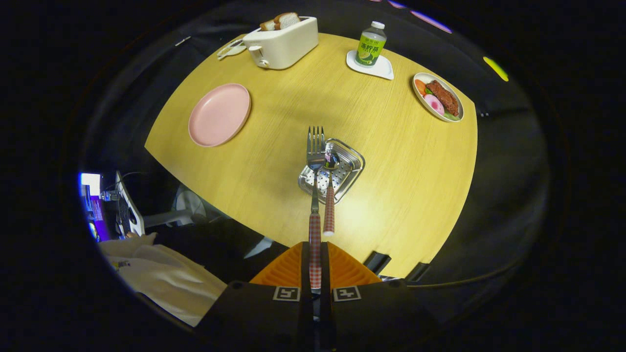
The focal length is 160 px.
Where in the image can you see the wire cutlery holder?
(352,168)

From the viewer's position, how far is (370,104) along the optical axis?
33.5 cm

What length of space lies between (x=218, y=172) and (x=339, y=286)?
0.396m

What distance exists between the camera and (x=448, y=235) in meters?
0.326

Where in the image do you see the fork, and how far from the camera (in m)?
[315, 161], 0.180 m

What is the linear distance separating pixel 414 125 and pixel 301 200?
35.4 centimetres

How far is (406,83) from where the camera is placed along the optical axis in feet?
1.094

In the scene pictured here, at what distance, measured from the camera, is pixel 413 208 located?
32.9cm

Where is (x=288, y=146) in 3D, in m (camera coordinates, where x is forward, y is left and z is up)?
(0.344, 0.065, 0.092)

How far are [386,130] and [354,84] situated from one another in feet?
0.551

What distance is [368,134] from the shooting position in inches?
13.16

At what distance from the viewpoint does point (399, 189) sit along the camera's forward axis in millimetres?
330

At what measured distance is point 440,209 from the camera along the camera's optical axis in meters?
0.328

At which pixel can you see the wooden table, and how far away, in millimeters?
(401, 195), 330 millimeters

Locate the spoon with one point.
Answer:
[329, 195]

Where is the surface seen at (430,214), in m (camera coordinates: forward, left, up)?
(0.328, -0.287, -0.094)

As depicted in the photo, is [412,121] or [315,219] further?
[412,121]

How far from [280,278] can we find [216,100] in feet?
1.653

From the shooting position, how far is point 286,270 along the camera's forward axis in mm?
90

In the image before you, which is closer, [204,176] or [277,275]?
[277,275]

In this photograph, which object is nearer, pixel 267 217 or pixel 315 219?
pixel 315 219

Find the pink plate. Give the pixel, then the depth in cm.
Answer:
(219, 115), 34.3 cm
